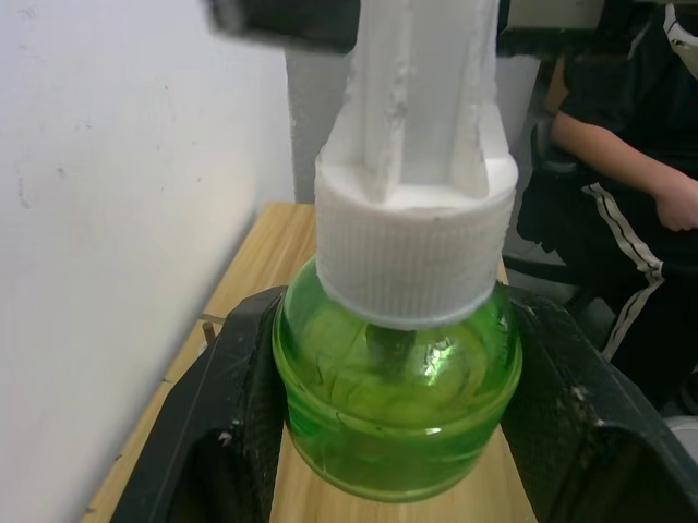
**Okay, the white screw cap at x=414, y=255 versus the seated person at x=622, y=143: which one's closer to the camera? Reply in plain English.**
The white screw cap is nearer the lens.

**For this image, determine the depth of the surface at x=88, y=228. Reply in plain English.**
I'd estimate 274 mm.

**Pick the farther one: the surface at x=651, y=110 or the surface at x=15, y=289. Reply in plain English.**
The surface at x=651, y=110 lies farther out.

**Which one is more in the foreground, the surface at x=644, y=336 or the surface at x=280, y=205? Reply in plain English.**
It's the surface at x=280, y=205.

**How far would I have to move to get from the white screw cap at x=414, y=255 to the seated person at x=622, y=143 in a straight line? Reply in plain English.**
It comes to 915 mm.

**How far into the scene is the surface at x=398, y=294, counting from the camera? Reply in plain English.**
Its depth is about 57 mm.

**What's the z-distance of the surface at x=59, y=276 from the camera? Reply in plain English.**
Close to 252 mm.

